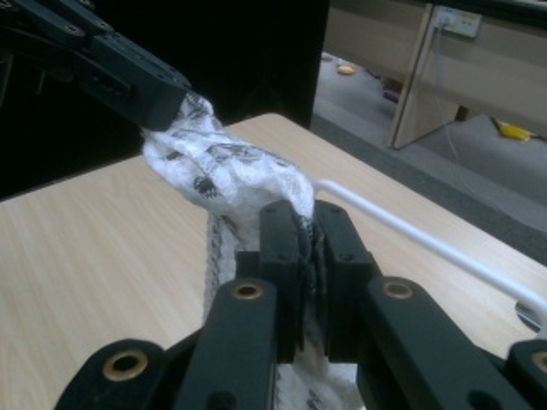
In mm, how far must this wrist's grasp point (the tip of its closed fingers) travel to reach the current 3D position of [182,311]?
310

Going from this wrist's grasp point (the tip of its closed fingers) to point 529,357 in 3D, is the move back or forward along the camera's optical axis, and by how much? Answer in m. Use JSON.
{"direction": "back", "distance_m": 0.059}

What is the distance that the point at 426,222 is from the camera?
1.686 feet

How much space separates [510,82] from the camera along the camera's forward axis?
54.43 inches

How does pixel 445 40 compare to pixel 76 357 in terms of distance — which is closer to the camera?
pixel 76 357

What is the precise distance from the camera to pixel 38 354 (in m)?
0.34

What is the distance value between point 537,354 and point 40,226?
1.756ft

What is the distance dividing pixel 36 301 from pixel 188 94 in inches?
13.50

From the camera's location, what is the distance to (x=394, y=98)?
2.28m

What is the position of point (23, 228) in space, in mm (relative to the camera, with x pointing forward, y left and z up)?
(463, 320, -29)

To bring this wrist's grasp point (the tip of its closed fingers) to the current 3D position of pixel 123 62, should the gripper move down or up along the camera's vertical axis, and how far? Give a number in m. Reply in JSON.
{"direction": "up", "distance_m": 0.063}

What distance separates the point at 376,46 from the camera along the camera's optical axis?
5.746ft

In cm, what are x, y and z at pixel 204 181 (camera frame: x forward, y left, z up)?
(12.1, 2.3, 0.8)

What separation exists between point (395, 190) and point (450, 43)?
122.2 cm

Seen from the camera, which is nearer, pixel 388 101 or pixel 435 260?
pixel 435 260

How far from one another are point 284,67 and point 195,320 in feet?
4.46

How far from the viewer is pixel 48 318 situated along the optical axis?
370mm

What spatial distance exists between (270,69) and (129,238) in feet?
4.22

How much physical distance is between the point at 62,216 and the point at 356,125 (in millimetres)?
1769

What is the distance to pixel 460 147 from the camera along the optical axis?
1899 millimetres

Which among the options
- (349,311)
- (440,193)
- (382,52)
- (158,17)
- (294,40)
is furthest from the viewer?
(382,52)

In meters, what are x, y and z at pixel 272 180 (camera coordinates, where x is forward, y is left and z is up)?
(0.096, 0.000, 0.006)

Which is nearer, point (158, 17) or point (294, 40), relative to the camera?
point (158, 17)

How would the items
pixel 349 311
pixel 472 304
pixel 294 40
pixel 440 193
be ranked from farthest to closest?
pixel 440 193 > pixel 294 40 > pixel 472 304 > pixel 349 311

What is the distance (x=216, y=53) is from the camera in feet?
4.47

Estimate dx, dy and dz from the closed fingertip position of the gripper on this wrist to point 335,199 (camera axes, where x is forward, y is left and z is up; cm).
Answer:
(43.1, -8.4, 1.5)

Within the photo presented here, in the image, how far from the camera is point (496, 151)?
188.4 cm
